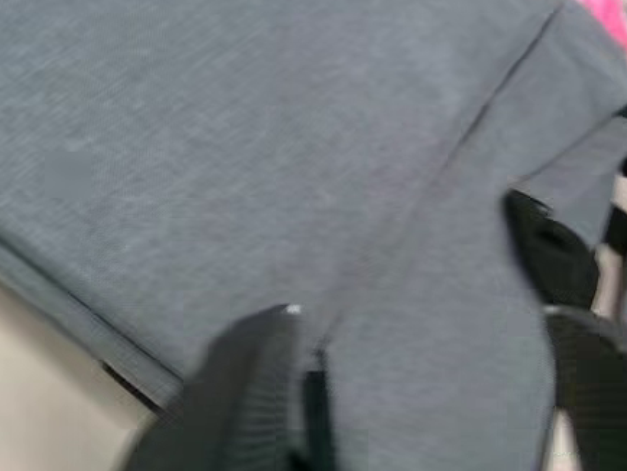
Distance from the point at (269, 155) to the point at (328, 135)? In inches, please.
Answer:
about 0.9 inches
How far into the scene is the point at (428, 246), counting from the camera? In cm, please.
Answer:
about 18.2 centimeters
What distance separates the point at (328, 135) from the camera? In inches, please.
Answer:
about 7.0 inches
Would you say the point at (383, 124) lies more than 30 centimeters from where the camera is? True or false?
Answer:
false
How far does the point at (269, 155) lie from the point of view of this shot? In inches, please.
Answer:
about 6.4 inches
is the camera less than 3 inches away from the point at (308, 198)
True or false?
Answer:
false
